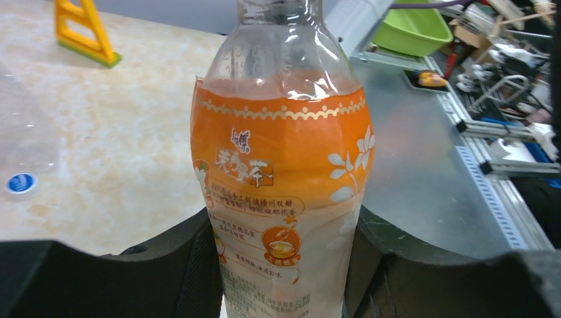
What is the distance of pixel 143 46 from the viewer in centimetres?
55.3

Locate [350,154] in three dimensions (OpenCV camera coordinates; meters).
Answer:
(0.019, -0.001, 0.083)

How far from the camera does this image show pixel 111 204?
0.375 meters

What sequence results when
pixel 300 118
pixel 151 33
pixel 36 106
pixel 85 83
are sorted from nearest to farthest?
pixel 300 118, pixel 36 106, pixel 85 83, pixel 151 33

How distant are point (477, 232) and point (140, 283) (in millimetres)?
667

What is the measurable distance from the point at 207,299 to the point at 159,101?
1.541 feet

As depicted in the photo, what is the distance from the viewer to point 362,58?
79.6cm

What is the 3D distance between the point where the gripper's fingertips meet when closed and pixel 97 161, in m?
0.366

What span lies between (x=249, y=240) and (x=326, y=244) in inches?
1.01

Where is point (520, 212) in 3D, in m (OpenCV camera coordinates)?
(0.535, 0.121, 0.641)

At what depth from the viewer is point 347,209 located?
92mm

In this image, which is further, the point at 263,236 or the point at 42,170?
the point at 42,170

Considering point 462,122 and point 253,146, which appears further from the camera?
point 462,122

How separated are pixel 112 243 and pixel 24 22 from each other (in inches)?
17.40

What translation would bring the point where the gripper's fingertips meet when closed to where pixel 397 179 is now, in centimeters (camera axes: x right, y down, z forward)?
(22.6, 2.1, 42.2)

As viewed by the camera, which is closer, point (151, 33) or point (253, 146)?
point (253, 146)

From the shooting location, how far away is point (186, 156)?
451mm

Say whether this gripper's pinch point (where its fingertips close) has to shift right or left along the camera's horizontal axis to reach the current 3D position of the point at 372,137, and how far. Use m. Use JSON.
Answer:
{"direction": "right", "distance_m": 0.028}

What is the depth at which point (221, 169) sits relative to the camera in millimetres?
85

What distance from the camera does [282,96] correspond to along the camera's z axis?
0.077m

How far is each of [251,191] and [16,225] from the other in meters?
0.396

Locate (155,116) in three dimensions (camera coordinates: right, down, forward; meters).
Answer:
(-0.216, -0.070, 0.474)

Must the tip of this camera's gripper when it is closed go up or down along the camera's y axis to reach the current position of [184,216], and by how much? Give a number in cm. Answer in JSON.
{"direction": "down", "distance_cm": 6.1}

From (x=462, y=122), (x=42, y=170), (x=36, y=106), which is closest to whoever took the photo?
(x=42, y=170)

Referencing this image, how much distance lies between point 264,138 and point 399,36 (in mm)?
894

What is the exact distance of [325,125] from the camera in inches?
3.05

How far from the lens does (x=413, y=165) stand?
2.005ft
